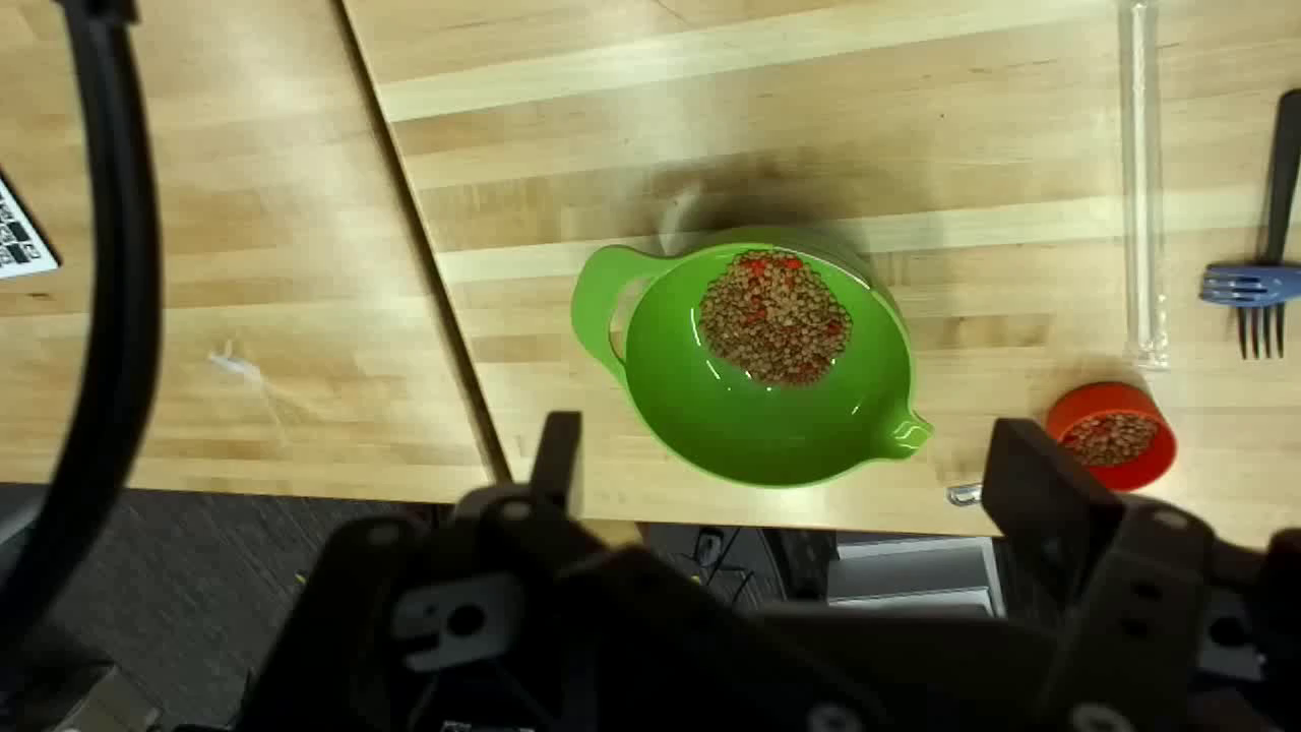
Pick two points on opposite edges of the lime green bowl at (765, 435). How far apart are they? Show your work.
Actual span ≈ 18.9 cm
Opposite edges: (616, 378), (906, 337)
Span in pixels = √((906 − 616)² + (378 − 337)²) = 293 px
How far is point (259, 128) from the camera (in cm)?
57.6
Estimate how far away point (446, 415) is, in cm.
68.7
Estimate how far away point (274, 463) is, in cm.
78.0
